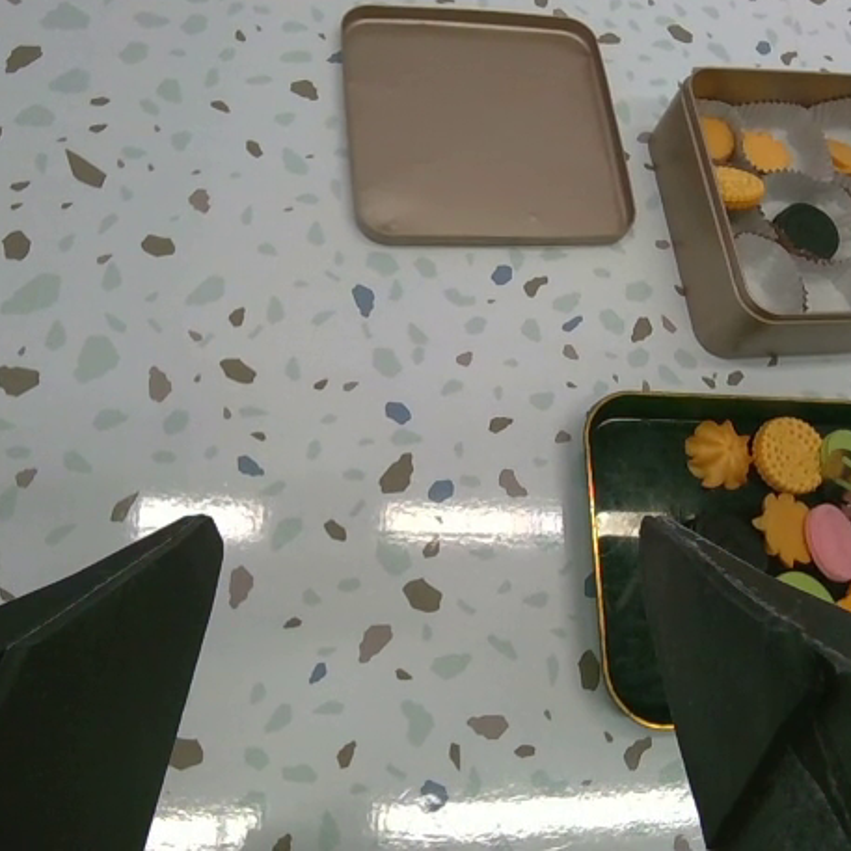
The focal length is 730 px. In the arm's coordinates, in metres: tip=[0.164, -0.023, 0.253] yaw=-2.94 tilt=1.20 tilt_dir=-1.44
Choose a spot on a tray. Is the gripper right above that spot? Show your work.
Tray: pixel (481, 120)
Spot straight below the gripper: (367, 617)
Gap right in the picture: about 0.063 m
Gap up in the picture: about 0.326 m
Picture right, in the arm's axes = (cos(yaw), sin(yaw)) = (cos(-2.94), sin(-2.94)) = (-0.980, -0.200)
Picture up, in the arm's axes = (-sin(yaw), cos(yaw)) = (0.200, -0.980)
Move = gap right * picture right + gap up * picture up = 0.063 * (-0.980, -0.200) + 0.326 * (0.200, -0.980) = (0.003, -0.332) m
Goal = tip + move = (0.164, -0.023) + (0.003, -0.332) = (0.167, -0.355) m
Distance to move = sqrt(0.003^2 + (-0.332)^2) = 0.332 m
Lined up (within 0.02 m)? 0.332 >= 0.02, so no
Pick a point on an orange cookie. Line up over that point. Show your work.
Orange cookie: pixel (783, 516)
Spot straight below the gripper: (367, 617)
Gap right in the picture: about 0.234 m
Gap up in the picture: about 0.056 m
Picture right, in the arm's axes = (cos(yaw), sin(yaw)) = (cos(-2.94), sin(-2.94)) = (-0.980, -0.200)
Picture up, in the arm's axes = (-sin(yaw), cos(yaw)) = (0.200, -0.980)
Move = gap right * picture right + gap up * picture up = 0.234 * (-0.980, -0.200) + 0.056 * (0.200, -0.980) = (-0.218, -0.102) m
Goal = tip + move = (0.164, -0.023) + (-0.218, -0.102) = (-0.054, -0.125) m
Distance to move = sqrt((-0.218)^2 + (-0.102)^2) = 0.241 m
Lined up to begin with (within 0.02 m)? 0.241 >= 0.02, so no
